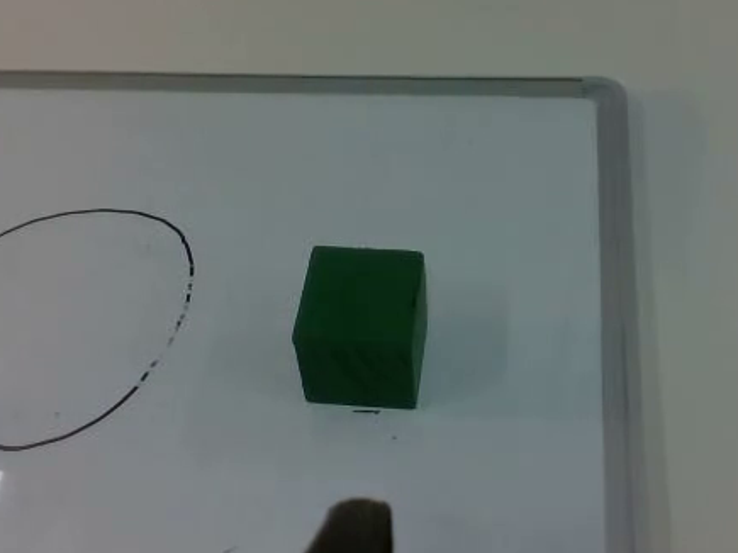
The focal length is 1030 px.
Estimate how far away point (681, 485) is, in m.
0.418
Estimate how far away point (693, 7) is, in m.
0.628
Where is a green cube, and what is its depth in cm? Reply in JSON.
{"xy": [360, 323], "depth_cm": 41.3}
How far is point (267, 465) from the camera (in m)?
0.431
